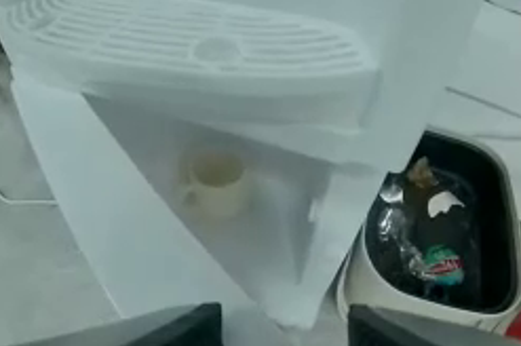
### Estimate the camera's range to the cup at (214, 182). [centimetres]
The camera is 41.9 centimetres from the cup at (214, 182).

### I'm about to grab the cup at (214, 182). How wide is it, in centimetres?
Just about 9.1 centimetres.

